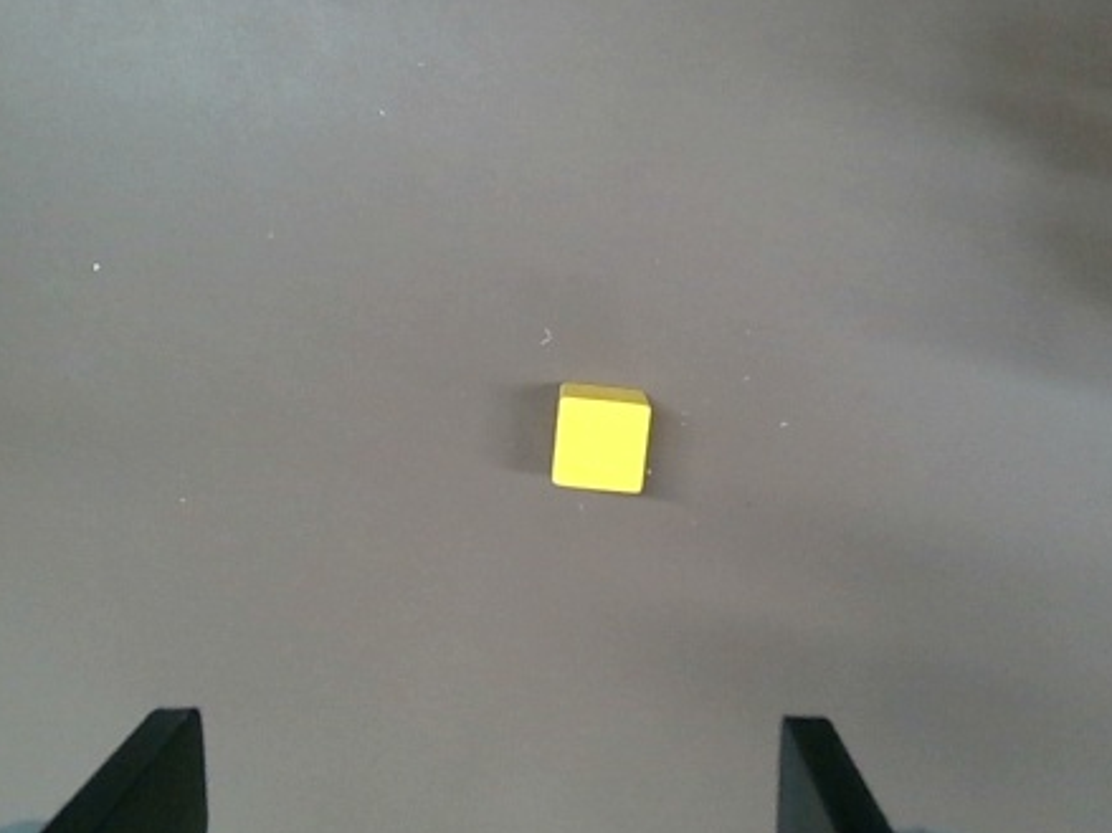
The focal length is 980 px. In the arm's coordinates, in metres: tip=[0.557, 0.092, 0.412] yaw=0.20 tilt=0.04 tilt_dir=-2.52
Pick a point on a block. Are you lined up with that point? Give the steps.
Block: at (601, 429)
Going straight down, the gripper lands at: (564, 403)
Error right in the image ≈ 0.020 m
Error up in the image ≈ -0.014 m
Image right, in the arm's axes = (cos(yaw), sin(yaw)) = (cos(0.20), sin(0.20)) = (0.980, 0.199)
Image up, in the arm's axes = (-sin(yaw), cos(yaw)) = (-0.199, 0.980)
Move = error right × image right + error up × image up = 0.020 × (0.980, 0.199) + (-0.014) × (-0.199, 0.980) = (0.022, -0.010) m
Goal = tip + move = (0.557, 0.092) + (0.022, -0.010) = (0.579, 0.082) m
Length of the move = √(0.022² + (-0.010)²) = 0.024 m
Lined up (within 0.02 m)? 0.024 ≥ 0.02, so no
